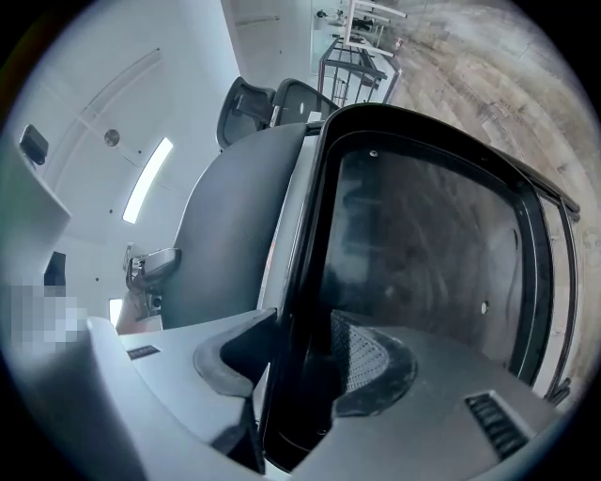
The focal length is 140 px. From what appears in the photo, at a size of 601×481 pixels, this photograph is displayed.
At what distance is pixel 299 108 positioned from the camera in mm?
445
